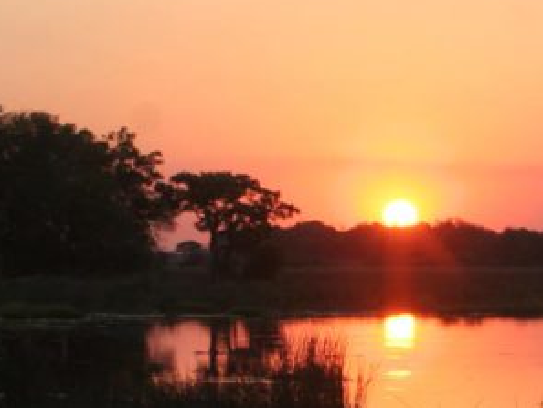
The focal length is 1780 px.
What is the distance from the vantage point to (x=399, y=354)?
31480mm

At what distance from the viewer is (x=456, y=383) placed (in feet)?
79.2

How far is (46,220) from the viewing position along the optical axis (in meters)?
69.8

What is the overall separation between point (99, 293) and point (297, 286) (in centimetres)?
1365

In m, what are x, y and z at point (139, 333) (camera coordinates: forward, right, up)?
(40.01, -2.89, -2.89)

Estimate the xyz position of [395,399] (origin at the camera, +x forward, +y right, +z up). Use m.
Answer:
(21.35, 1.50, -2.36)

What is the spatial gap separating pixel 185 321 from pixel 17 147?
2357cm

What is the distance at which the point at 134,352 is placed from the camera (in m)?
32.1

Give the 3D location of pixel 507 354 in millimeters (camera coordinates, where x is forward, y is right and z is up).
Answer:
(31452, 4202, -2676)

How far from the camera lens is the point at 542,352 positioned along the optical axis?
105 feet

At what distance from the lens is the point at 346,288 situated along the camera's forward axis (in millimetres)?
68294

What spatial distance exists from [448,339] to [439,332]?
3.67m

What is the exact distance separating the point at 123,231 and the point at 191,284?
5.02 meters

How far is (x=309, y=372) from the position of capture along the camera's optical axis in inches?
701

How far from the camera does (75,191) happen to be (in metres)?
69.5

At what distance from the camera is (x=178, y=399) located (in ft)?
53.0

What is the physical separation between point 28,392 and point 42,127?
52075mm

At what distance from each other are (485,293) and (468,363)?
3577 cm
